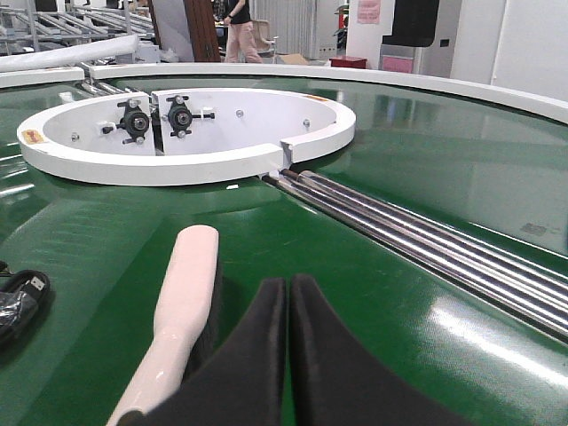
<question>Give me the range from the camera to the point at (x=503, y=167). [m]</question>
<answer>about 0.737 meters</answer>
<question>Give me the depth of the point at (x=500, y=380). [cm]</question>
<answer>about 31.3 centimeters</answer>
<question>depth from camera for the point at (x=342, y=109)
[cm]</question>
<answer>about 94.9 centimeters</answer>
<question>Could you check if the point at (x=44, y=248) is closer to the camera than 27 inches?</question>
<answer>yes</answer>
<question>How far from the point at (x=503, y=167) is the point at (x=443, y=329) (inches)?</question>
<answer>about 18.5 inches</answer>
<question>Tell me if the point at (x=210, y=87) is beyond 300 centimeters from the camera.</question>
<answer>no</answer>
